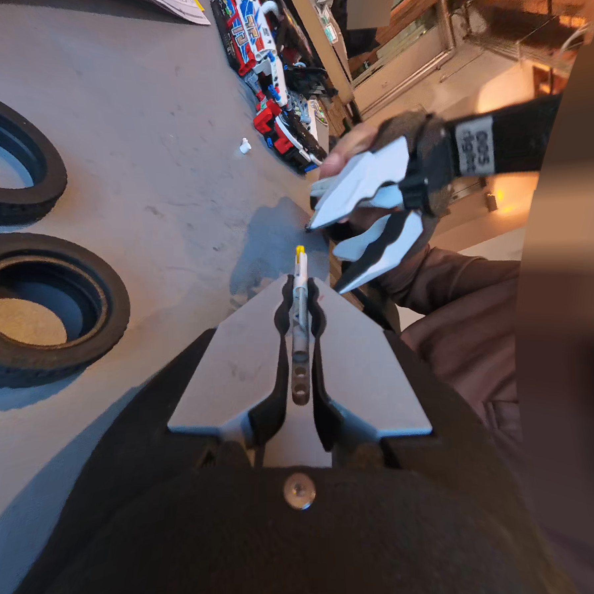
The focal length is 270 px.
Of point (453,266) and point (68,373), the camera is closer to point (68,373).
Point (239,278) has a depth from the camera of 187mm.
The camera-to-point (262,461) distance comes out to 145mm.
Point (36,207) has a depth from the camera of 94mm.
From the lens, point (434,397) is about 70mm away.
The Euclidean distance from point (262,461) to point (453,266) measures 414mm.
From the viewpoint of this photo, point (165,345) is 125mm away.
